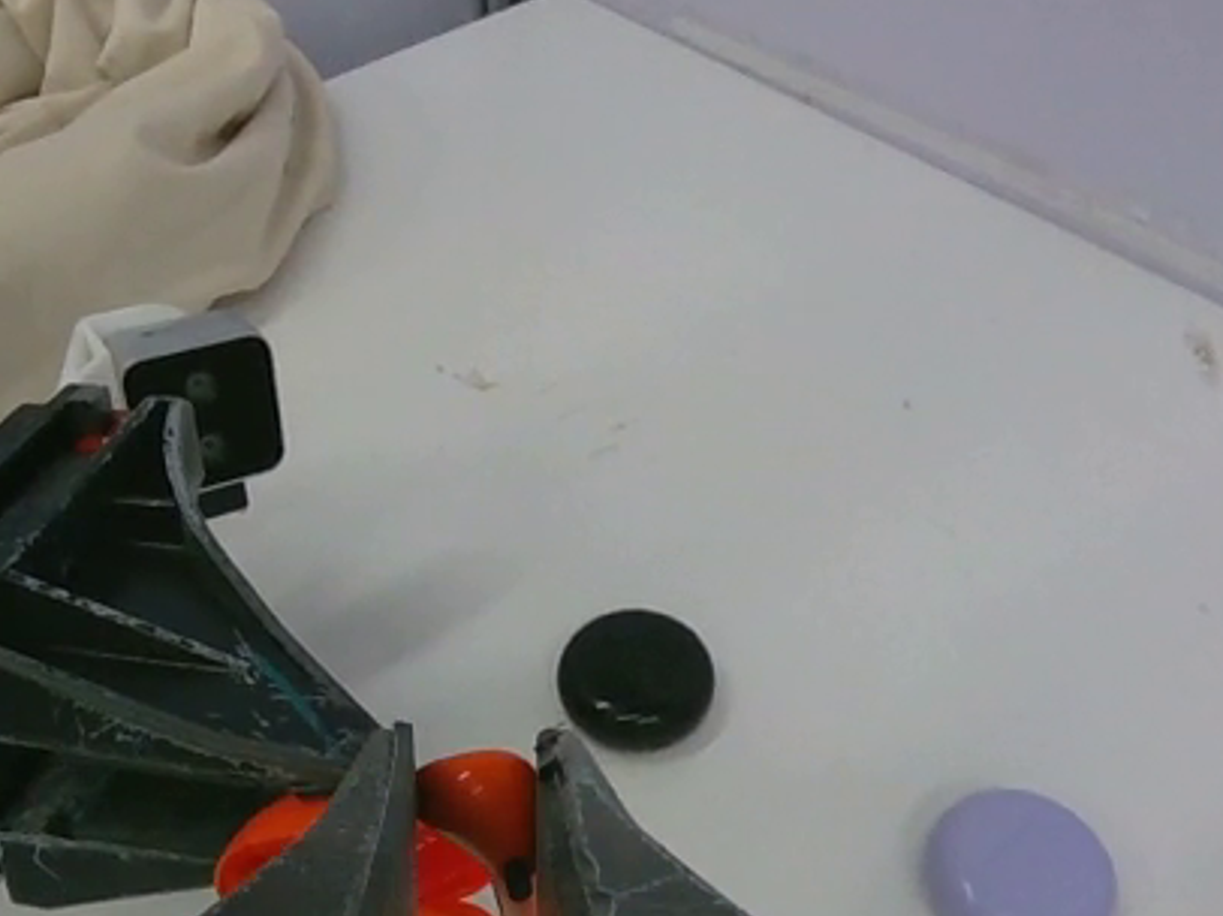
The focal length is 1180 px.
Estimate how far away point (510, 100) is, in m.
0.627
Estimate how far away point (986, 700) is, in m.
0.369
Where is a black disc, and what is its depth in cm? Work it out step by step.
Pixel: (634, 673)
Edge pixels: (558, 679), (712, 679)
Span in pixels = 712 − 558 = 154 px
Actual span ≈ 4.7 cm
Distance = focal length × actual span / span in pixels = 1180 × 4.7 / 154 = 36.0 cm
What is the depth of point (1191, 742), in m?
0.355
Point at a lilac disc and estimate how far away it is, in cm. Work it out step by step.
Pixel: (1022, 884)
Edge pixels: (926, 875), (1113, 875)
Span in pixels = 1113 − 926 = 187 px
Actual span ≈ 4.7 cm
Distance = focal length × actual span / span in pixels = 1180 × 4.7 / 187 = 29.7 cm
